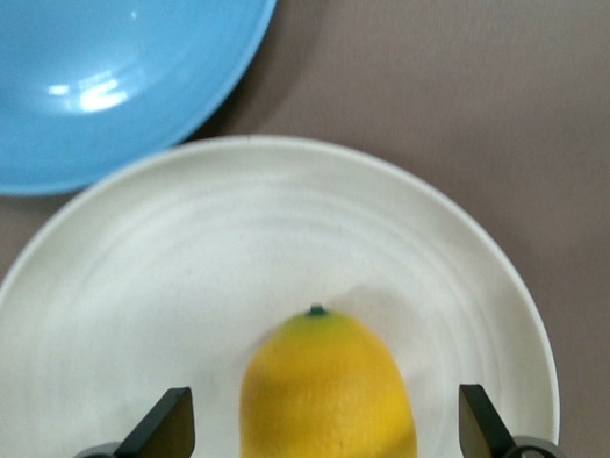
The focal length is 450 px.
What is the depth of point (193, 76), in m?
0.166
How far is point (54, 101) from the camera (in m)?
0.172
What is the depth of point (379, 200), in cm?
17.1
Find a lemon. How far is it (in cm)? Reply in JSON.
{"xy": [325, 414], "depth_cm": 14.1}
